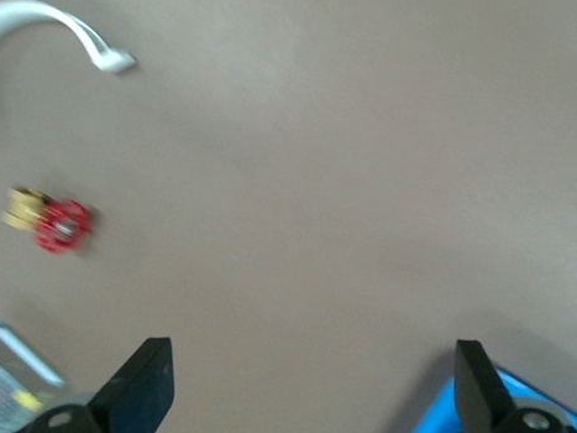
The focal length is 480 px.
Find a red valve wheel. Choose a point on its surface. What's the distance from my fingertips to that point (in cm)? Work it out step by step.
Where the fingertips would meet: pixel (313, 366), depth ≈ 16.4 cm
Red valve wheel: pixel (63, 225), depth ≈ 43.8 cm
Ahead = object depth − fingertip depth = 43.8 − 16.4 = 27.4 cm
Right of the fingertips ≈ -24.8 cm
Down from the fingertips ≈ -2.4 cm
Total distance = √(ahead² + right² + down²) = √(27.4² + (-24.8)² + (-2.4)²) = 37.0 cm
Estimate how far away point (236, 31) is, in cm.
45.6
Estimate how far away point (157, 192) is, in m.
0.47
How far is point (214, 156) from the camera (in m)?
0.46
